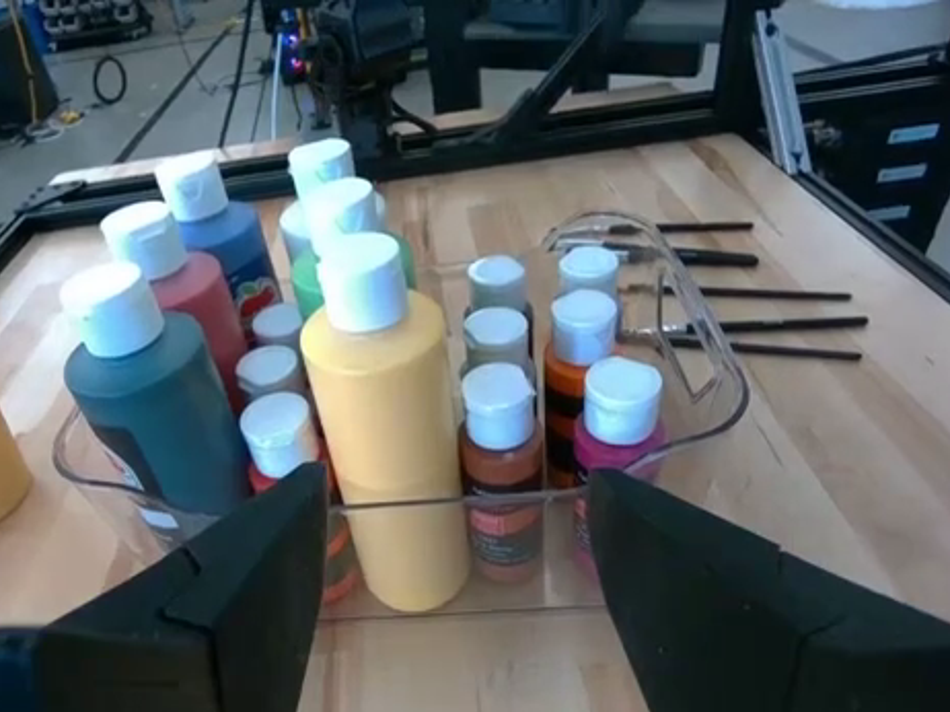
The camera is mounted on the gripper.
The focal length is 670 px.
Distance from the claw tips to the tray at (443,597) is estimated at 19.0 cm.
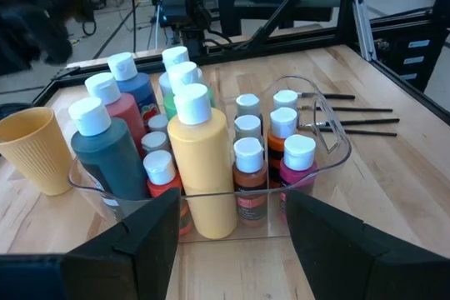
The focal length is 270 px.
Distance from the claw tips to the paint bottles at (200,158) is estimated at 10.6 cm.
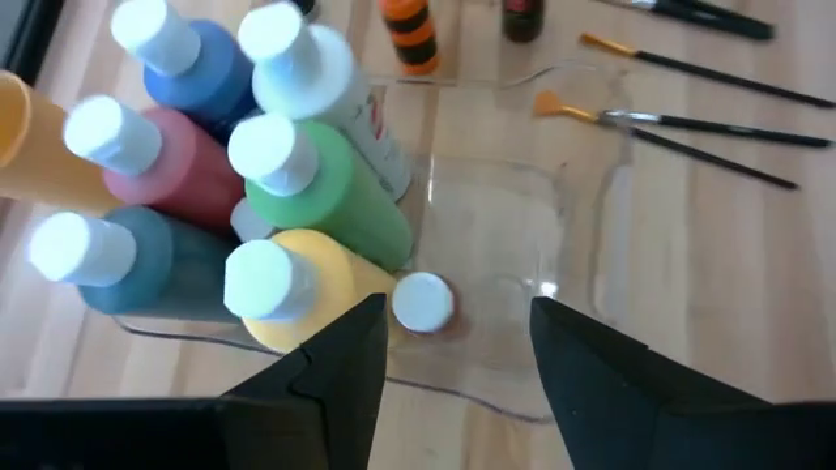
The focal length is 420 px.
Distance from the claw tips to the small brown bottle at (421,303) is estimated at 8.6 cm.
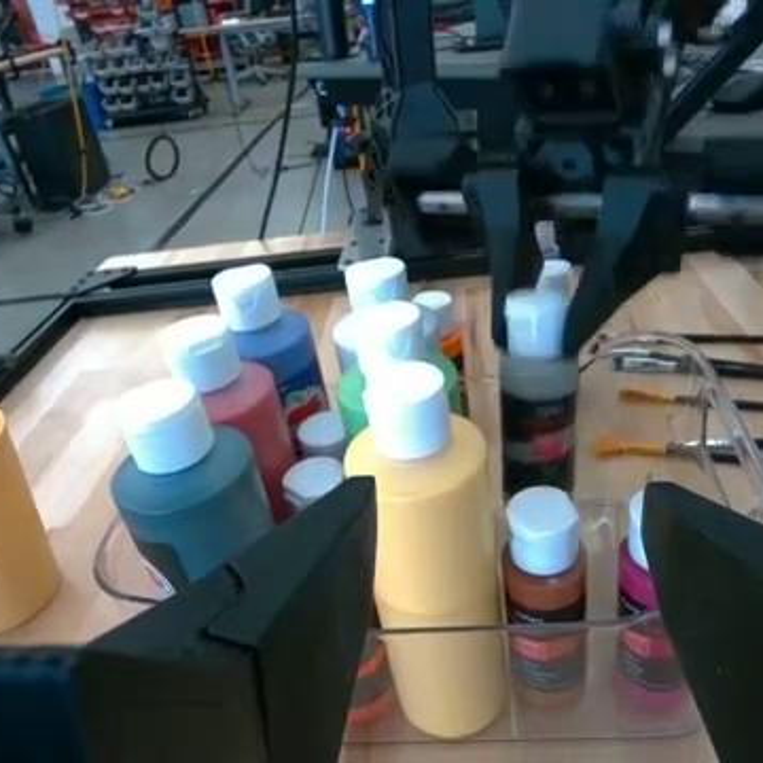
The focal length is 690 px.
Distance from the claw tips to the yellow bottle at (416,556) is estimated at 13.0 cm.
